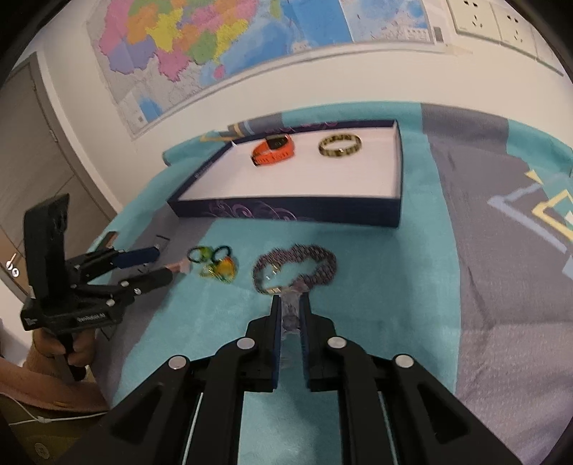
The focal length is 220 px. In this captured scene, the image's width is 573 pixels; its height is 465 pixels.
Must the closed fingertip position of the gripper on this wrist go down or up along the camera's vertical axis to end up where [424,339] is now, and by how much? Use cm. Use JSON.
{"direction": "down", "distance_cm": 1.9}

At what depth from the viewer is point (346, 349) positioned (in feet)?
0.24

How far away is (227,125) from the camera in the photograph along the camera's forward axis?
445mm

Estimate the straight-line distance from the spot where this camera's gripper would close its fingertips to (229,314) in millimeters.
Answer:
59

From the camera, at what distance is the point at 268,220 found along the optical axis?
0.734 ft

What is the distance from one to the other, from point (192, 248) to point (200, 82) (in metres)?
0.41

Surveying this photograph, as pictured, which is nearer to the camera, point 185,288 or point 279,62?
point 185,288

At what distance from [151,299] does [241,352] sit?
0.18m

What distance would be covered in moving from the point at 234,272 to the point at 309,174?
15.1cm

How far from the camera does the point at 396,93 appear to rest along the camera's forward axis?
0.26 metres

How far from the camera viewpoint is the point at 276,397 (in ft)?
0.36

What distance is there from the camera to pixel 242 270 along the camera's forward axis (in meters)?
0.19

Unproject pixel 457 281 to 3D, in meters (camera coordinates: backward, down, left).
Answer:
(-0.118, 0.024, -0.118)

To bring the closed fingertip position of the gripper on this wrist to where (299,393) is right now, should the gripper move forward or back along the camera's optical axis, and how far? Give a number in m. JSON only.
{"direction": "back", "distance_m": 0.021}

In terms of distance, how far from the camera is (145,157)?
2.154 ft

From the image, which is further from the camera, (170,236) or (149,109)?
(149,109)

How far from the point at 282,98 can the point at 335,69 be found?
0.396 feet

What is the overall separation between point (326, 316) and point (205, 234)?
0.17 meters

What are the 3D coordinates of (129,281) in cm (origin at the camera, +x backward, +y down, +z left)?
(-15.4, 3.0, 13.9)

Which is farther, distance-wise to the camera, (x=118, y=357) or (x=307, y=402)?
(x=118, y=357)

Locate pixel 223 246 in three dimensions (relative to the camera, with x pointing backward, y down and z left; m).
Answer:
(-0.216, 0.000, 0.065)

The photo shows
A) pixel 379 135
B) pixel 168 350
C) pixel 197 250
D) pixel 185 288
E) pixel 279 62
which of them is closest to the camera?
pixel 168 350

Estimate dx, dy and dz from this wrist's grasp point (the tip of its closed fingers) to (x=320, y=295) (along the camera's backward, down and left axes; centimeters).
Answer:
(-2.0, -0.3, -2.2)

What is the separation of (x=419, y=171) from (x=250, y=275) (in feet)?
0.69

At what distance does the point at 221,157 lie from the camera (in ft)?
1.19

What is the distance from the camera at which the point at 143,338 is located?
0.552 feet

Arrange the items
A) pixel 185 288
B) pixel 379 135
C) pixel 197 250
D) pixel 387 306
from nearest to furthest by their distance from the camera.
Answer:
pixel 387 306, pixel 185 288, pixel 197 250, pixel 379 135
